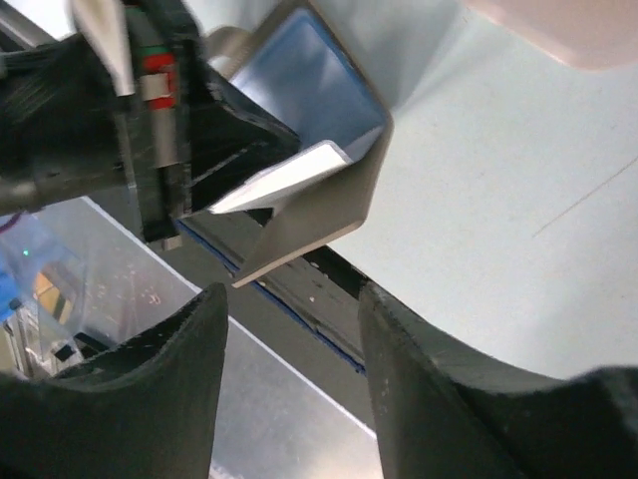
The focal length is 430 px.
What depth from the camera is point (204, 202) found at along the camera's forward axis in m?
0.216

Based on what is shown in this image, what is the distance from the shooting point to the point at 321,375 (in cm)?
37.3

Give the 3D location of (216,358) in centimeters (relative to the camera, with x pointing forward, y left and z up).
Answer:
(10.6, 2.6, -3.0)

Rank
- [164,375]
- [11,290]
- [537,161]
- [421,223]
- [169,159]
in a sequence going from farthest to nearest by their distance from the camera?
[11,290] → [421,223] → [537,161] → [169,159] → [164,375]

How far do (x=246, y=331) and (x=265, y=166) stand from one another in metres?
0.207

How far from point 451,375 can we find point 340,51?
0.189 m

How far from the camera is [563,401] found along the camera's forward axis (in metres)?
0.038

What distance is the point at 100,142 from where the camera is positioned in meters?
0.151

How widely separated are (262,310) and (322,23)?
23.0cm

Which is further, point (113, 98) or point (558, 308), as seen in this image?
point (558, 308)

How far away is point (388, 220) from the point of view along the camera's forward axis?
0.263 meters

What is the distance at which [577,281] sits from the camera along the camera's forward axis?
0.751 feet

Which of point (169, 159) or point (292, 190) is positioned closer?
point (169, 159)

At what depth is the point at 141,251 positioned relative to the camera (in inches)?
16.20

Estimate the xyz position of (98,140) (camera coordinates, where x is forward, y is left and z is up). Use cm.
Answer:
(15.0, 8.0, 3.6)

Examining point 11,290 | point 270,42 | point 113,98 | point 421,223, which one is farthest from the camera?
point 11,290

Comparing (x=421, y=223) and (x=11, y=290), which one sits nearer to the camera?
(x=421, y=223)

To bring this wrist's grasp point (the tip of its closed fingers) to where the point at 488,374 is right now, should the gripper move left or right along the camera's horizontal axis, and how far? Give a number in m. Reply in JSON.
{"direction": "right", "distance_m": 0.037}

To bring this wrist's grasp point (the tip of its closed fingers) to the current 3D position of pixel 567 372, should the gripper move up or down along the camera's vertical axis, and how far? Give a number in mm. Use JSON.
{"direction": "down", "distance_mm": 61}

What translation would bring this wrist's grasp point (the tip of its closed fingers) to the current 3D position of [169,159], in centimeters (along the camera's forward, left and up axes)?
(1.2, 4.8, 4.8)

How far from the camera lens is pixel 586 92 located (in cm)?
18.5

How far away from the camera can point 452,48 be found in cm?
19.9

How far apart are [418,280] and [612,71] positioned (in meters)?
0.147

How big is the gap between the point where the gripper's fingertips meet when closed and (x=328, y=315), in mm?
188

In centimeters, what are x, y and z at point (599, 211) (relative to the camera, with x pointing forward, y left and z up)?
(20.7, -13.1, 1.3)

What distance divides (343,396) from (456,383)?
0.332 meters

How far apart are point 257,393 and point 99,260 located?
0.228 m
